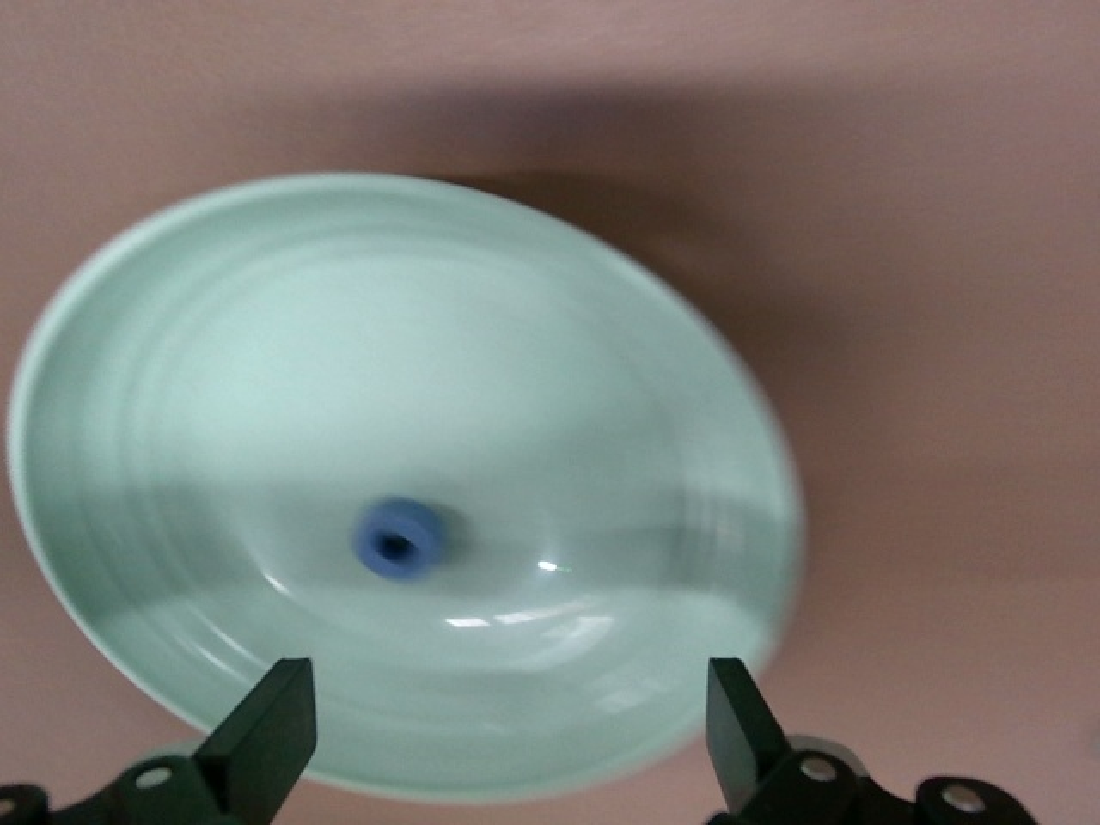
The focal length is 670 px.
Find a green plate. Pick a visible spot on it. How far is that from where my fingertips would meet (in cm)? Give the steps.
Where the fingertips would meet: at (513, 671), depth ~ 16.4 cm
Green plate: at (293, 353), depth ~ 16.9 cm
Ahead = object depth - fingertip depth = 16.9 - 16.4 = 0.5 cm
Right of the fingertips ~ -5.6 cm
Down from the fingertips ~ -7.9 cm
Straight-line distance = sqrt(ahead**2 + right**2 + down**2) = sqrt(0.5**2 + (-5.6)**2 + (-7.9)**2) = 9.7 cm
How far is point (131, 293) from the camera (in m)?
0.146
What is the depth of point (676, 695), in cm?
19.9
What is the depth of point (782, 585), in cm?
16.9
